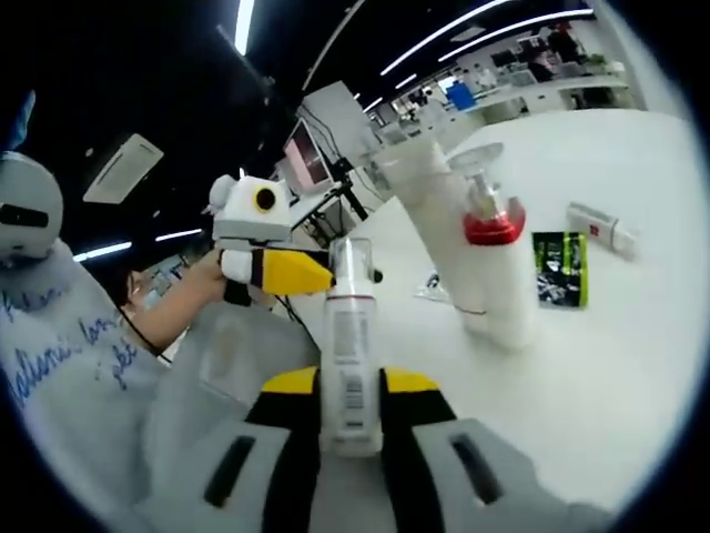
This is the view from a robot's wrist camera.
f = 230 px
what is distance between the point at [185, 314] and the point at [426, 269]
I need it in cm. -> 34.7 cm.
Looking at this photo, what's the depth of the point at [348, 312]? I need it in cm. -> 11.5 cm.
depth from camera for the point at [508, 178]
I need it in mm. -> 388 mm.
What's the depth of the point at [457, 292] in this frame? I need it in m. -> 0.184 m.
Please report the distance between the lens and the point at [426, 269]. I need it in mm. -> 338 mm.
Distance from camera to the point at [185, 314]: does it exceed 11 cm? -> Yes.
